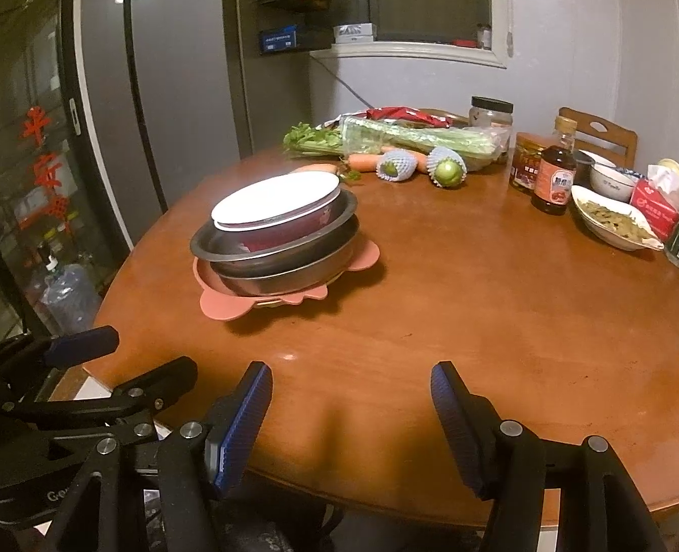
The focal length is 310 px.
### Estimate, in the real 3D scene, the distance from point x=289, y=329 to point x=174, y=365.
~123 millimeters

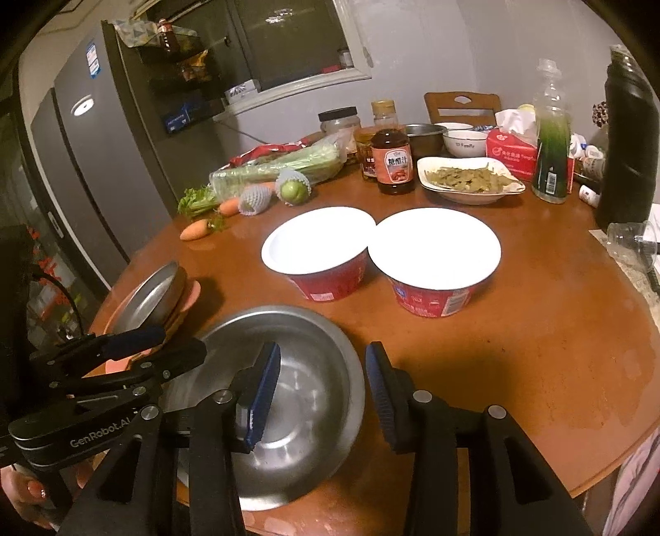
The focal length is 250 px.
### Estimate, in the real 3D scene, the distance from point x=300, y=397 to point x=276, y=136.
~1462 millimeters

